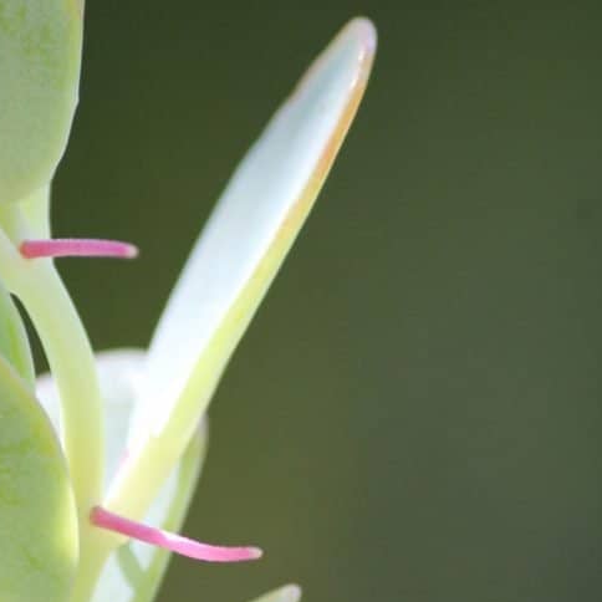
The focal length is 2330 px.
Question: How long is the white-green leaf near (240, 256), measured along its longest visible side?
Answer: 41 mm.

